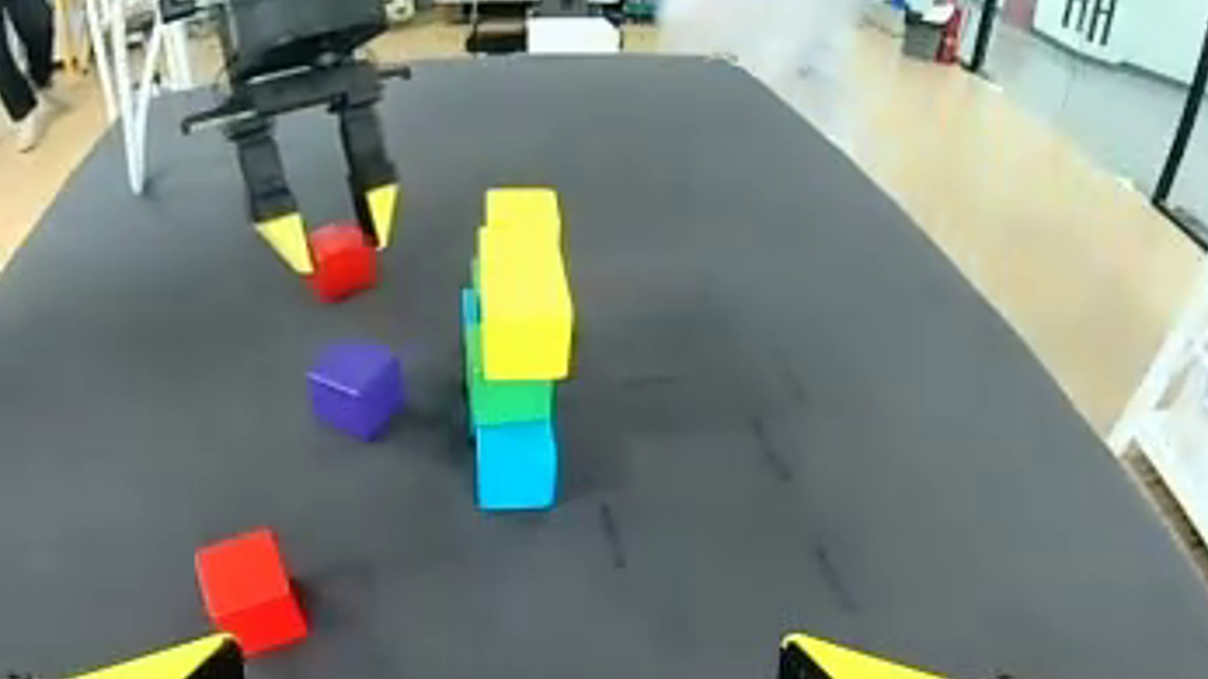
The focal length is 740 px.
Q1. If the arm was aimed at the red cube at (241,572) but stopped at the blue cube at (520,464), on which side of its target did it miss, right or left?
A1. Right.

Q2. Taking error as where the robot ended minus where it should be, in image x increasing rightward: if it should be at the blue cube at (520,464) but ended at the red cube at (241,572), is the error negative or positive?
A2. Negative.

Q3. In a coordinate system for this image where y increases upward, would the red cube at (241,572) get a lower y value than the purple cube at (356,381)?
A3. Yes.

